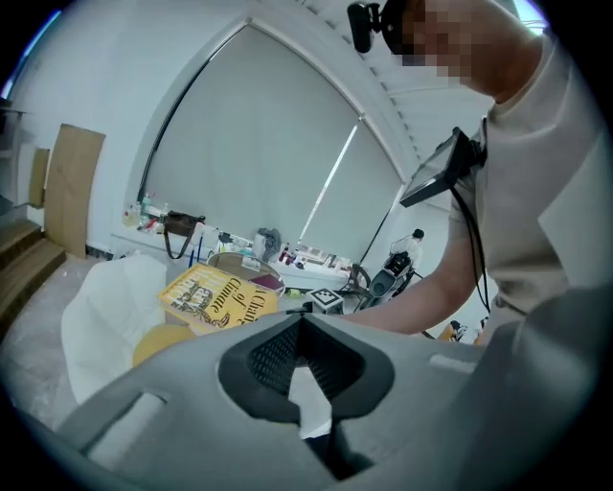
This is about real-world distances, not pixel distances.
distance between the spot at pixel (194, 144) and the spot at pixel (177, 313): 145.6 cm
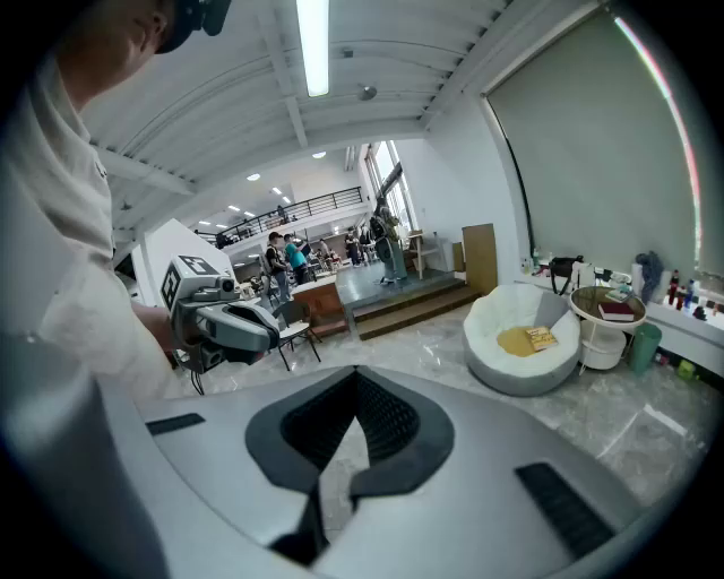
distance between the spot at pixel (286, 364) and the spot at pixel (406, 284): 233.5 cm
